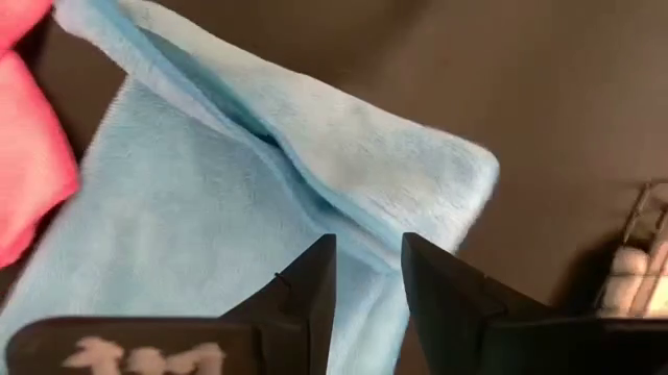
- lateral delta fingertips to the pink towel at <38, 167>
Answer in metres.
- left by 0.151 m
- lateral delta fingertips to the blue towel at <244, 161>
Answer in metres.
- left by 0.062 m
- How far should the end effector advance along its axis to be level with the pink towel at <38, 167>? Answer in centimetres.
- 5.6 cm
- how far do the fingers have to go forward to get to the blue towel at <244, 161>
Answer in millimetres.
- 91 mm
